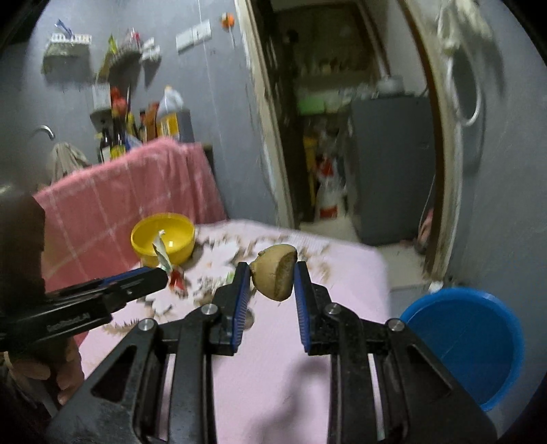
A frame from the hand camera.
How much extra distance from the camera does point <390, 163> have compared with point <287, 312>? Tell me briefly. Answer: Point <390, 163> is more remote from the camera than point <287, 312> by 68.6 cm.
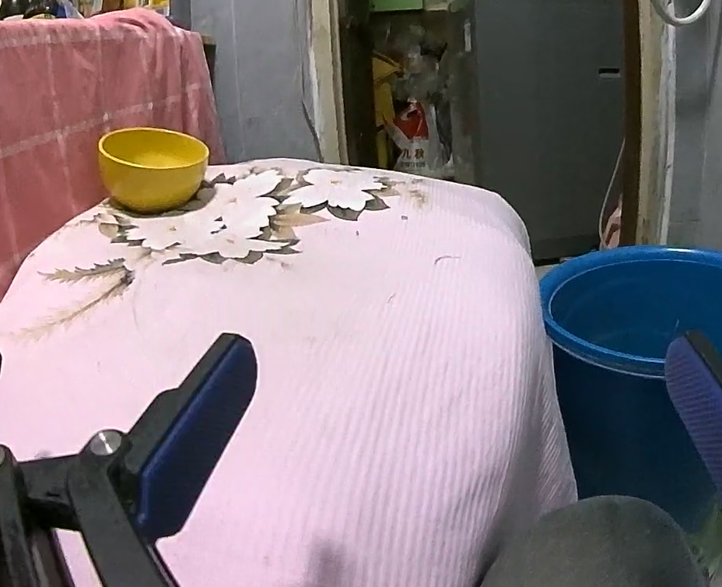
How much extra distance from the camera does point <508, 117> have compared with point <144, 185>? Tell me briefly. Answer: Point <508, 117> is more remote from the camera than point <144, 185> by 73.7 cm.
